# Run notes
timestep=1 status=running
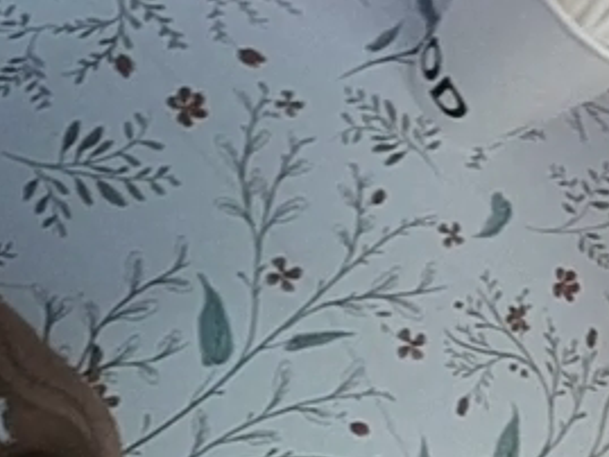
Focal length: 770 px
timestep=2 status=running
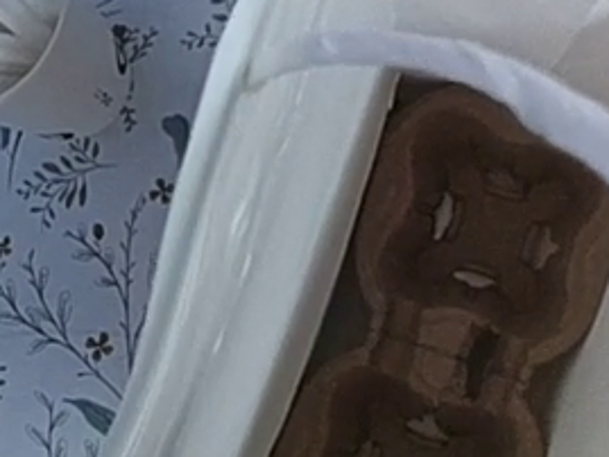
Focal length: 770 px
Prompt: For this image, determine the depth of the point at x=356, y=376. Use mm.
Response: 313 mm.

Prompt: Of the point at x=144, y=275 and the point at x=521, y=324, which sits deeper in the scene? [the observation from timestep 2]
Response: The point at x=144, y=275.

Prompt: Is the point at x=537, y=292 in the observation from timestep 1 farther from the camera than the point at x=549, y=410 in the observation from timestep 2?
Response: Yes.

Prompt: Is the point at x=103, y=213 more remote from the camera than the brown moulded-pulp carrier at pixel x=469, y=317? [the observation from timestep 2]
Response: Yes.

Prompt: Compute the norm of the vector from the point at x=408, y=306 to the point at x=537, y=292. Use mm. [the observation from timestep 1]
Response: 71 mm.

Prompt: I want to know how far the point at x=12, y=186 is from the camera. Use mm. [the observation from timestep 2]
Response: 385 mm.

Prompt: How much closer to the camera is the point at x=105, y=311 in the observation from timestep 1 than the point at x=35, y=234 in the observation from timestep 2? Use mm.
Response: 105 mm.

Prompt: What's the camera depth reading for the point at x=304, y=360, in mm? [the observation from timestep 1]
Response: 300 mm.

